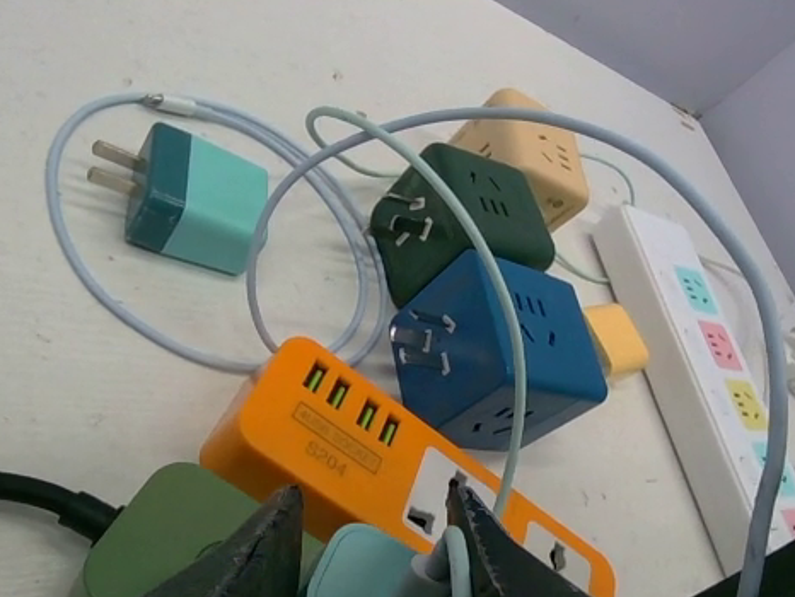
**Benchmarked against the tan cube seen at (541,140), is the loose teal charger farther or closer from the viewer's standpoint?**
closer

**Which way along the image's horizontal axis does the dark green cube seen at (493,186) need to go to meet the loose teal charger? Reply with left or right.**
left

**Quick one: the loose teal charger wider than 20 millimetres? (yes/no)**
Yes.

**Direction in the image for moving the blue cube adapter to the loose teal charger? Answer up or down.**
up

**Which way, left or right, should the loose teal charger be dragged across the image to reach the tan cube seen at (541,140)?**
right

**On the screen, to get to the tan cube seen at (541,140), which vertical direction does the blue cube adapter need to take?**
up

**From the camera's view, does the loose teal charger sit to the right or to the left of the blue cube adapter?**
left

